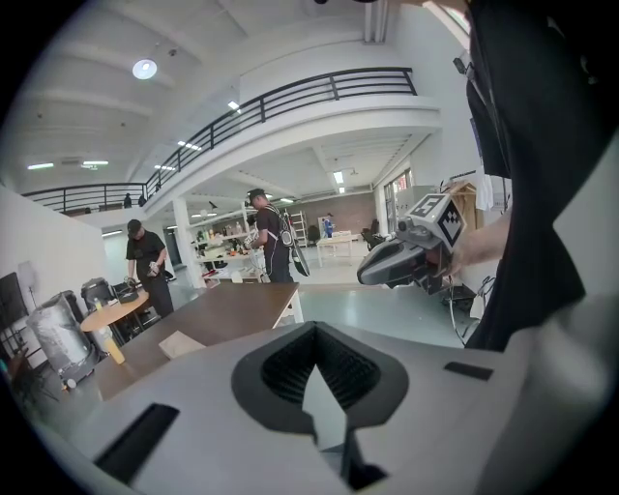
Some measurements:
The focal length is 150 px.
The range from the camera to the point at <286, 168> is 3.48 meters.
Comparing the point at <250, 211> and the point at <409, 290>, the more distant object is the point at <250, 211>.
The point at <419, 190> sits 1.97 meters from the camera.
